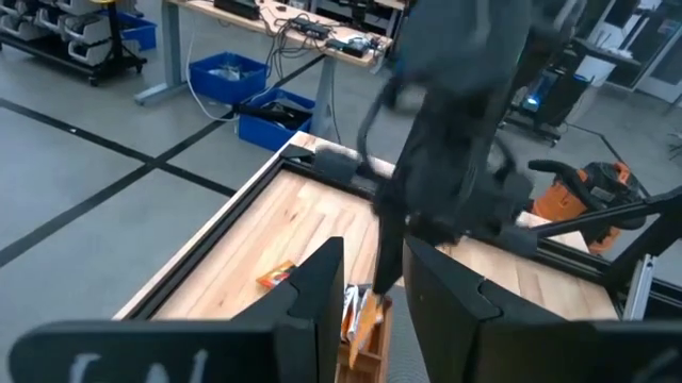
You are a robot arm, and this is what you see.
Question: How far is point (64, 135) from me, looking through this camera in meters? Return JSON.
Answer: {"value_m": 1.97}

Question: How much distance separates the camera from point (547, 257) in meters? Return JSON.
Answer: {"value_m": 0.71}

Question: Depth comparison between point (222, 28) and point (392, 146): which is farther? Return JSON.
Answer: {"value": "point (222, 28)"}

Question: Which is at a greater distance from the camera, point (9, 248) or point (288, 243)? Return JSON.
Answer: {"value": "point (9, 248)"}

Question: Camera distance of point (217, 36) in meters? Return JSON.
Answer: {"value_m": 3.59}

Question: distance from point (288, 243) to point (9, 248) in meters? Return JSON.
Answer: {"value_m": 1.46}

